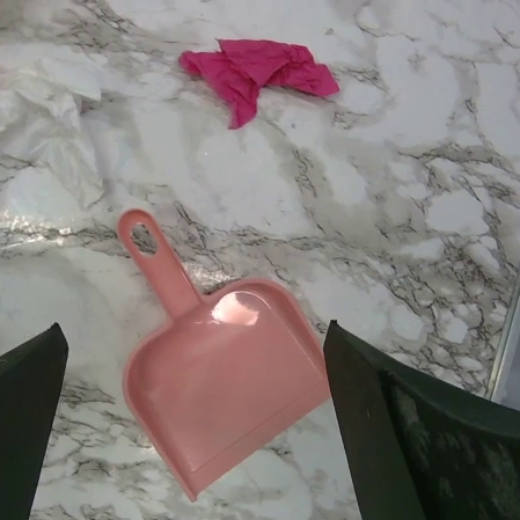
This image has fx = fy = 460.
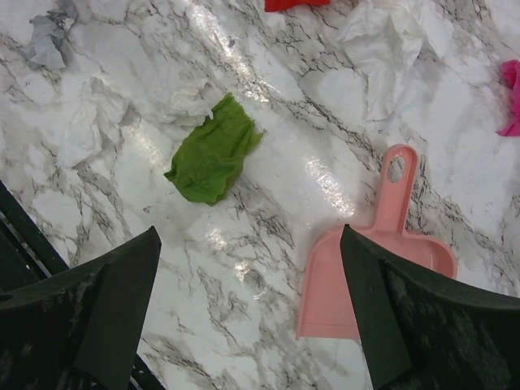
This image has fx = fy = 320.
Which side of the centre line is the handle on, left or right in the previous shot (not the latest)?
left

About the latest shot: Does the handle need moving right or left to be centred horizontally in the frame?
left

